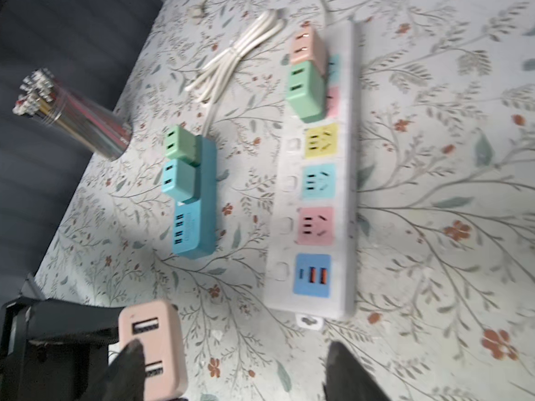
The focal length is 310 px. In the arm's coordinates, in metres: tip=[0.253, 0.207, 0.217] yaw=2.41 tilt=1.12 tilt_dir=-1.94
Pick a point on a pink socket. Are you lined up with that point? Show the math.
Pink socket: at (315, 226)
Going straight down, the gripper lands at: (388, 366)
Error right in the picture ≈ -0.032 m
Error up in the picture ≈ 0.107 m
Picture right, in the arm's axes = (cos(yaw), sin(yaw)) = (cos(2.41), sin(2.41)) = (-0.744, 0.668)
Picture up, in the arm's axes = (-sin(yaw), cos(yaw)) = (-0.668, -0.744)
Move = error right × picture right + error up × picture up = -0.032 × (-0.744, 0.668) + 0.107 × (-0.668, -0.744) = (-0.048, -0.101) m
New position = tip + move = (0.253, 0.207) + (-0.048, -0.101) = (0.205, 0.106) m
Length of the move = √((-0.048)² + (-0.101)²) = 0.112 m
Lined up (within 0.02 m)? 0.112 ≥ 0.02, so no
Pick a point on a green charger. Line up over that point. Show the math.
Green charger: at (306, 89)
Going straight down, the gripper lands at: (388, 366)
Error right in the picture ≈ -0.003 m
Error up in the picture ≈ 0.213 m
Picture right, in the arm's axes = (cos(yaw), sin(yaw)) = (cos(2.41), sin(2.41)) = (-0.744, 0.668)
Picture up, in the arm's axes = (-sin(yaw), cos(yaw)) = (-0.668, -0.744)
Move = error right × picture right + error up × picture up = -0.003 × (-0.744, 0.668) + 0.213 × (-0.668, -0.744) = (-0.140, -0.160) m
New position = tip + move = (0.253, 0.207) + (-0.140, -0.160) = (0.113, 0.047) m
Length of the move = √((-0.140)² + (-0.160)²) = 0.213 m
Lined up already (within 0.02 m)? 0.213 ≥ 0.02, so no
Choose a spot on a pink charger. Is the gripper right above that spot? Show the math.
Pink charger: at (306, 45)
Going straight down, the gripper lands at: (388, 366)
Error right in the picture ≈ 0.004 m
Error up in the picture ≈ 0.265 m
Picture right, in the arm's axes = (cos(yaw), sin(yaw)) = (cos(2.41), sin(2.41)) = (-0.744, 0.668)
Picture up, in the arm's axes = (-sin(yaw), cos(yaw)) = (-0.668, -0.744)
Move = error right × picture right + error up × picture up = 0.004 × (-0.744, 0.668) + 0.265 × (-0.668, -0.744) = (-0.180, -0.194) m
New position = tip + move = (0.253, 0.207) + (-0.180, -0.194) = (0.073, 0.013) m
Length of the move = √((-0.180)² + (-0.194)²) = 0.265 m
Lined up (within 0.02 m)? 0.265 ≥ 0.02, so no
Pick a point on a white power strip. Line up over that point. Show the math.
White power strip: at (286, 199)
Going straight down, the gripper lands at: (388, 366)
Error right in the picture ≈ -0.058 m
Error up in the picture ≈ 0.140 m
Picture right, in the arm's axes = (cos(yaw), sin(yaw)) = (cos(2.41), sin(2.41)) = (-0.744, 0.668)
Picture up, in the arm's axes = (-sin(yaw), cos(yaw)) = (-0.668, -0.744)
Move = error right × picture right + error up × picture up = -0.058 × (-0.744, 0.668) + 0.140 × (-0.668, -0.744) = (-0.050, -0.143) m
New position = tip + move = (0.253, 0.207) + (-0.050, -0.143) = (0.203, 0.064) m
Length of the move = √((-0.050)² + (-0.143)²) = 0.151 m
Lined up already (within 0.02 m)? 0.151 ≥ 0.02, so no
